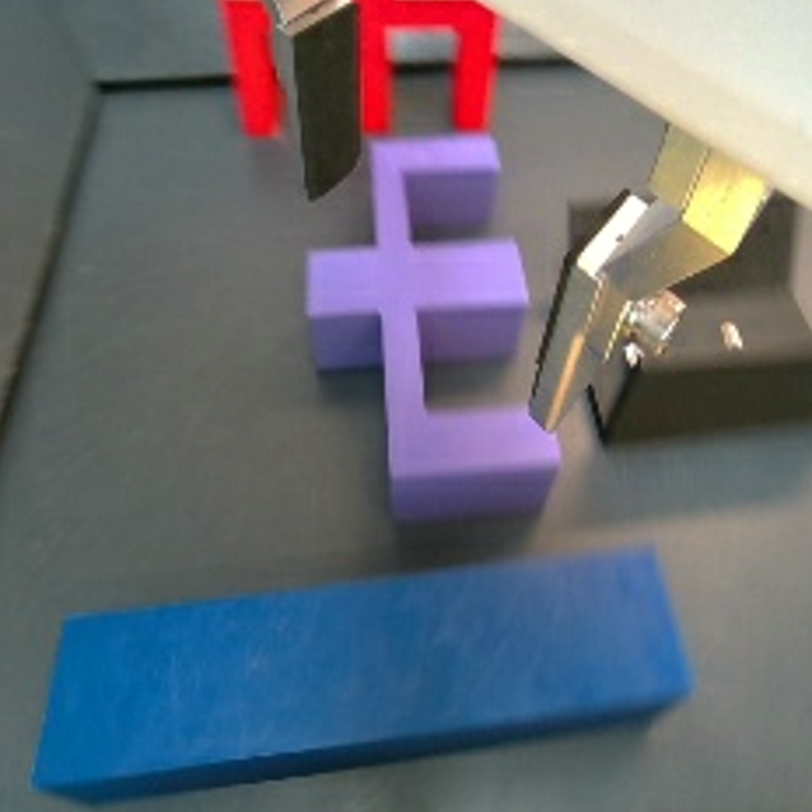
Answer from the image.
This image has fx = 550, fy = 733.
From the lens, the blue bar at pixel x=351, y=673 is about 17 centimetres away.
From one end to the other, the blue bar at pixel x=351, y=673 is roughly 20 centimetres.
